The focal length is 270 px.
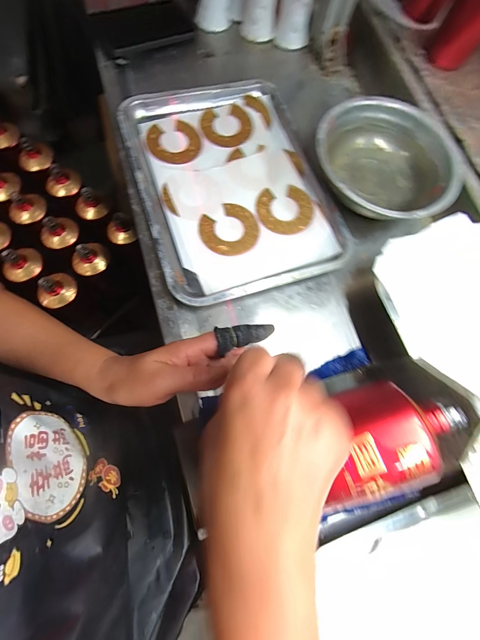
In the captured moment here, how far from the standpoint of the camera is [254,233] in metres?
0.377

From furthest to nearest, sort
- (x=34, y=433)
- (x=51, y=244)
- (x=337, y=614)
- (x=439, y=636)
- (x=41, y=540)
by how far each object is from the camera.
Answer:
(x=51, y=244), (x=337, y=614), (x=439, y=636), (x=34, y=433), (x=41, y=540)

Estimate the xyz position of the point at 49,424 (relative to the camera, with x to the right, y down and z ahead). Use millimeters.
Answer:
(-168, 92, 225)

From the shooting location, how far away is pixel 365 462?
19.0 cm

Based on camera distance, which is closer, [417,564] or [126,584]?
[126,584]

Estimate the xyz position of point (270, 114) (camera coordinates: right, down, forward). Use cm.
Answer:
(4.8, -32.9, 43.5)

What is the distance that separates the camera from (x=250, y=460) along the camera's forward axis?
0.136m

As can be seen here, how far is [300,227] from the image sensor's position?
0.388 metres

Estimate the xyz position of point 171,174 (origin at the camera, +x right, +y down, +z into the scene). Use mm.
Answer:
(-102, -211, 386)

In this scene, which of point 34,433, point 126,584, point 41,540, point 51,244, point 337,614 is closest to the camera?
point 41,540

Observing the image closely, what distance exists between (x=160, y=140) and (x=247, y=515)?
1.544 ft

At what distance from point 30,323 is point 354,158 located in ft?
1.626

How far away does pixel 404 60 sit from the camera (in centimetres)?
49.6

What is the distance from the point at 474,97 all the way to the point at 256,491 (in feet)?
2.316

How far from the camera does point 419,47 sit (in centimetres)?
51.2

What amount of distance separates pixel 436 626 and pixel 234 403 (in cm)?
52.3

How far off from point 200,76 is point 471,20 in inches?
17.95

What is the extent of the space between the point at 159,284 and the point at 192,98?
318 millimetres

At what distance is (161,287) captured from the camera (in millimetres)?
335

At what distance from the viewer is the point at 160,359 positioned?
22.2 cm

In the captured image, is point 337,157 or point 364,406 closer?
point 364,406

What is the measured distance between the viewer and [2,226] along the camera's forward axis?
0.569 metres
